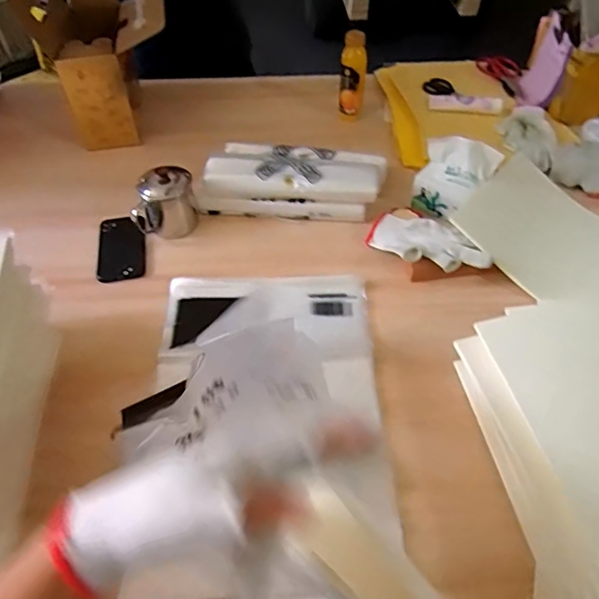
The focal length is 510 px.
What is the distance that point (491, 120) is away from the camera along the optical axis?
1.039 meters

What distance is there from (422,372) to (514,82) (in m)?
0.819

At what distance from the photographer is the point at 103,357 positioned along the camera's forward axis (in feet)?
2.307

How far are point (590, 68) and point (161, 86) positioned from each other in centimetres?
84.6

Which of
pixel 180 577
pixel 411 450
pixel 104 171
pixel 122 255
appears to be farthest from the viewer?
pixel 104 171

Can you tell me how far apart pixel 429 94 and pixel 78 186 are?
74.2 cm

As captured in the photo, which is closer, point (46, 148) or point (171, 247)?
point (171, 247)

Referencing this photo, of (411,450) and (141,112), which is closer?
(411,450)

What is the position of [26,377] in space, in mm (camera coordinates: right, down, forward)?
(-313, 90, 584)

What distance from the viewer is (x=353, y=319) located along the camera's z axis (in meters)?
0.751

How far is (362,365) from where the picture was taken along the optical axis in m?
0.695

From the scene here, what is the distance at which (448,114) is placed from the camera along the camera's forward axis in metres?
1.044

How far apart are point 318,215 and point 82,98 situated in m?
0.518

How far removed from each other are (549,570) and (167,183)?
0.731 meters

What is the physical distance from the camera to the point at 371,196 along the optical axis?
0.837 meters

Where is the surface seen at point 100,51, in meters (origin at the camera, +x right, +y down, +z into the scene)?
(-0.374, -0.468, 0.962)

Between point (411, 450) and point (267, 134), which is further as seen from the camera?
point (267, 134)

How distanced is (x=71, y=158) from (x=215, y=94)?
0.326 metres

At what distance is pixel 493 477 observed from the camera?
57.7cm

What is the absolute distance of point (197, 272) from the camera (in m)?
0.822

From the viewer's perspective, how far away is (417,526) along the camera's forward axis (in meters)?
0.556

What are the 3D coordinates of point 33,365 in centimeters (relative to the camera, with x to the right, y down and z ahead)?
(-31.8, 7.9, 61.0)

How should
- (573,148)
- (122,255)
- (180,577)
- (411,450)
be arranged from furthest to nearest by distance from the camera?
1. (573,148)
2. (122,255)
3. (411,450)
4. (180,577)
